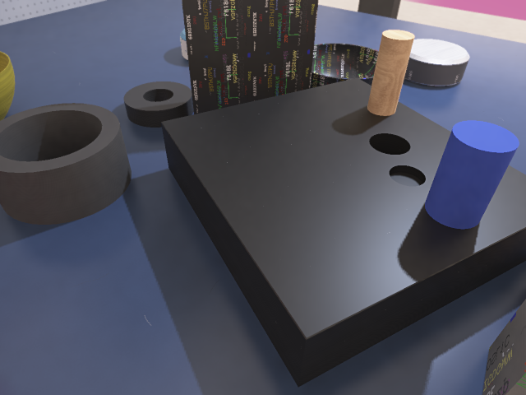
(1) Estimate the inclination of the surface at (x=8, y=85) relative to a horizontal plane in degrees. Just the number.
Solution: 77
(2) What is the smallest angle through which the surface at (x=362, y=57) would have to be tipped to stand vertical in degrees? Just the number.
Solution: 12
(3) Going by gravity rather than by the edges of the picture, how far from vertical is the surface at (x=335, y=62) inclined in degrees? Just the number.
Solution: 29
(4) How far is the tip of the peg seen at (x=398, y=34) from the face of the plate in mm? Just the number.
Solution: 63
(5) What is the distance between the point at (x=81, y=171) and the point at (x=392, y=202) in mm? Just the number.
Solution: 214
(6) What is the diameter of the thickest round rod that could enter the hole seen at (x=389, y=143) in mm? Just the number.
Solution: 31
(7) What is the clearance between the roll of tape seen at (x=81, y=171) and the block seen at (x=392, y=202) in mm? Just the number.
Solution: 32
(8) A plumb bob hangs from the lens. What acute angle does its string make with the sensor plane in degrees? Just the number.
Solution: 40
